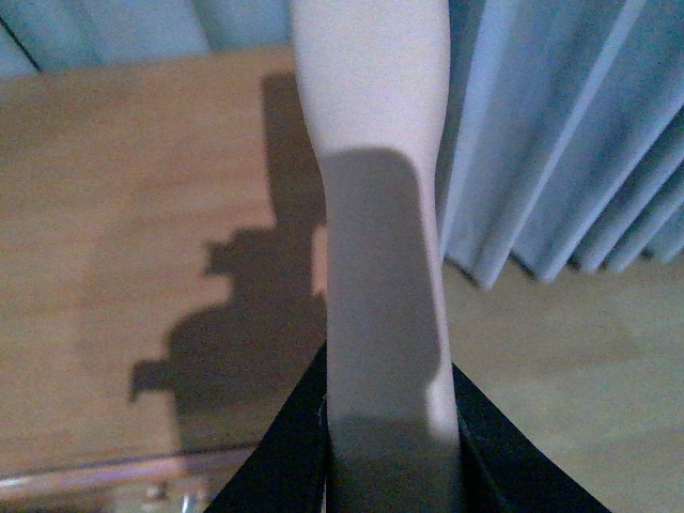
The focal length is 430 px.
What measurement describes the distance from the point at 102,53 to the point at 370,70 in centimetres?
46.4

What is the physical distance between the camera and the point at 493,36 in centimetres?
44.0

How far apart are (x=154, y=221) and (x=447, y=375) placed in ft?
1.134

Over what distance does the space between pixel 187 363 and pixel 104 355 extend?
0.200 feet

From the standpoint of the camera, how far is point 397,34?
101 mm

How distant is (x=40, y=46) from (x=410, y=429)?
0.549 meters

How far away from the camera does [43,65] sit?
0.452m

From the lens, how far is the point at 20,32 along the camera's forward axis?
1.402ft

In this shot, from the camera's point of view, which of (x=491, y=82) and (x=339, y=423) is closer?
(x=339, y=423)

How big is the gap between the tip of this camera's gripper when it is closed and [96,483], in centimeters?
23.7

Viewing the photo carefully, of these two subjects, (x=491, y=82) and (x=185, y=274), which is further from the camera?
(x=491, y=82)

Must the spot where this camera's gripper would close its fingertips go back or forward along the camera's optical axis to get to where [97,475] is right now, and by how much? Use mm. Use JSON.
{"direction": "forward", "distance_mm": 149}

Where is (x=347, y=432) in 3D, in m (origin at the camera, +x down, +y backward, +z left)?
(0.029, -0.073, -0.001)

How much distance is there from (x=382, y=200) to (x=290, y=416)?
45 millimetres

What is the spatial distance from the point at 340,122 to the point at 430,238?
0.034 meters

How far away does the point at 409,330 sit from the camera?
7.6 cm

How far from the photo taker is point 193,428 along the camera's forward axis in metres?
0.263

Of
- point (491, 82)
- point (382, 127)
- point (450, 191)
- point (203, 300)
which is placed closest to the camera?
point (382, 127)

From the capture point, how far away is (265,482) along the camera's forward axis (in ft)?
0.199

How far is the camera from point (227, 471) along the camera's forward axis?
0.250 metres

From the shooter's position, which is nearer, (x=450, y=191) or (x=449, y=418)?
(x=449, y=418)

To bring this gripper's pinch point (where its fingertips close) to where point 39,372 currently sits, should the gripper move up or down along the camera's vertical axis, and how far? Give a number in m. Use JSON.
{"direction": "down", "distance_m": 0.053}

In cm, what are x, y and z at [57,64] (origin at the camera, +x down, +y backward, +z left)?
(-21.1, -45.2, 30.5)

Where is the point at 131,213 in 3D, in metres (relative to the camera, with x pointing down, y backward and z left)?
(-0.043, -0.373, 0.185)

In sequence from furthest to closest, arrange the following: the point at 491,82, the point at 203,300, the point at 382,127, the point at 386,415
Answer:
the point at 491,82 → the point at 203,300 → the point at 382,127 → the point at 386,415

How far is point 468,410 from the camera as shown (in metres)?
0.075

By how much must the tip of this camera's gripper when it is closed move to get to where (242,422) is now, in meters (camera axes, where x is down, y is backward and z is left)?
(0.078, -0.163, 0.070)
